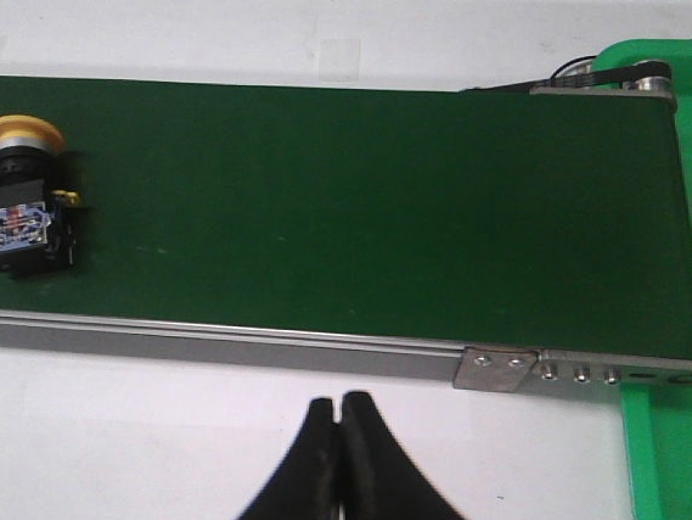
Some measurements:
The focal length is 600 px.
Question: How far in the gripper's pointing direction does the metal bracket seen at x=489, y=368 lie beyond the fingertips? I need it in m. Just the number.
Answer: 0.168

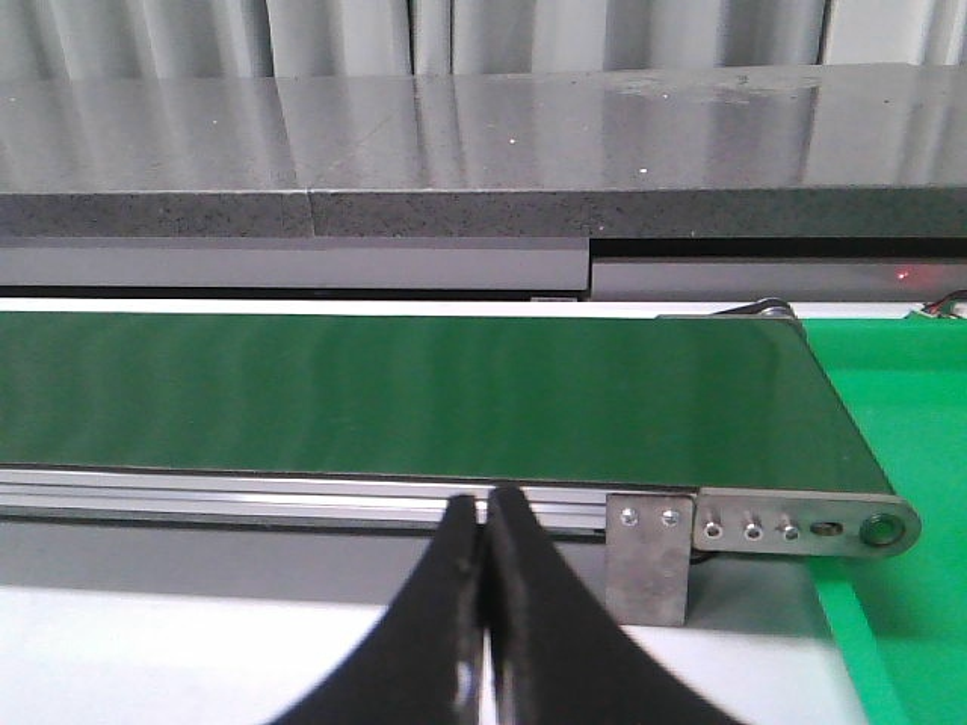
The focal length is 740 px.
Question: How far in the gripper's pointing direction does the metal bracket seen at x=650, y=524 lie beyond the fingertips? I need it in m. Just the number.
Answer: 0.153

